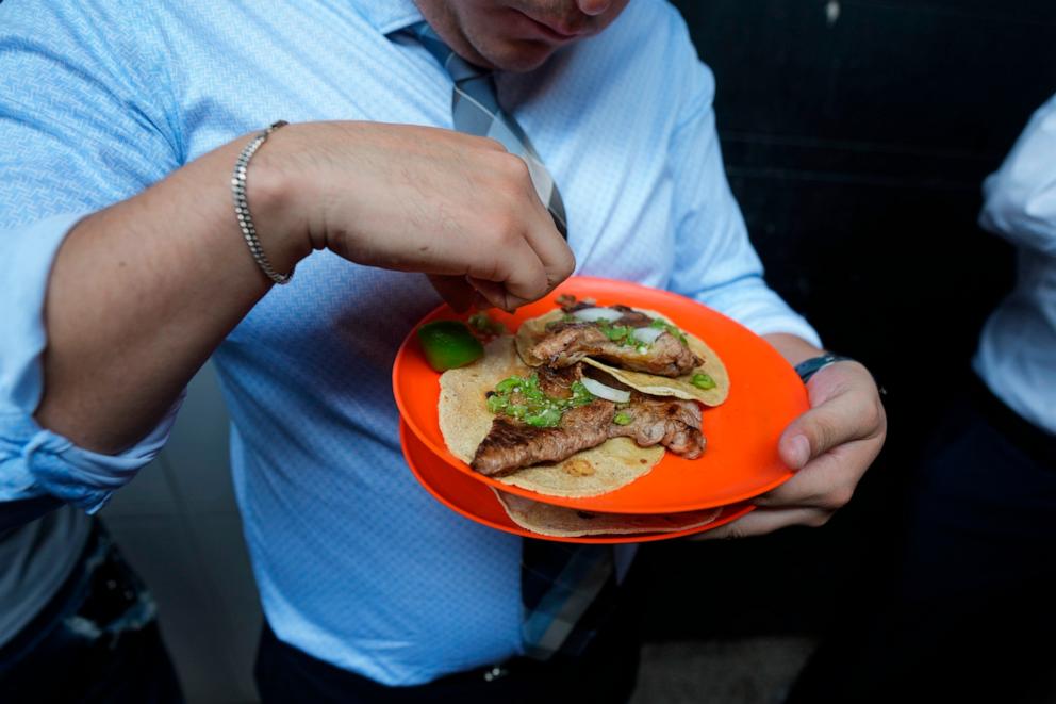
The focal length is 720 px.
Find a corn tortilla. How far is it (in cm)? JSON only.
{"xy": [595, 521], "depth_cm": 40.7}
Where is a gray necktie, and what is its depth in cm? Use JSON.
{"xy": [545, 563], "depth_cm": 48.5}
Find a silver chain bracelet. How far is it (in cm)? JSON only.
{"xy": [245, 205], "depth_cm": 31.0}
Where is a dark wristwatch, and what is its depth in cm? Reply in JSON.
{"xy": [818, 364], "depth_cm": 47.9}
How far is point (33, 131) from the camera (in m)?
0.334
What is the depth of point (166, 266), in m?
0.305
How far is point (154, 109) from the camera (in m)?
0.383
